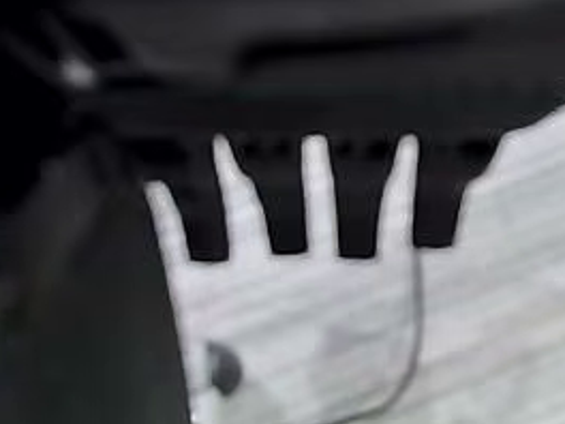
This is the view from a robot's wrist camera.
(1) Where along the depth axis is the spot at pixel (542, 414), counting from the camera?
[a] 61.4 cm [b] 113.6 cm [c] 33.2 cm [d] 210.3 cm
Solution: a
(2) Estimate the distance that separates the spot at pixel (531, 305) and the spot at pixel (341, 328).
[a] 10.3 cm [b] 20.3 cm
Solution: b
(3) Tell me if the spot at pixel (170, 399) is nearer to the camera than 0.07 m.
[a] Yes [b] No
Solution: b
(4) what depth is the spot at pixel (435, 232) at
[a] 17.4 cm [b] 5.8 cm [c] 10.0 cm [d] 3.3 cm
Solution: a
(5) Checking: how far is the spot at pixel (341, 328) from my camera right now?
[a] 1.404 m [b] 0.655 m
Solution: b
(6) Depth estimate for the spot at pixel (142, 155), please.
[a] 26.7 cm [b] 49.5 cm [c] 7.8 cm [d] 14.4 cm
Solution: c
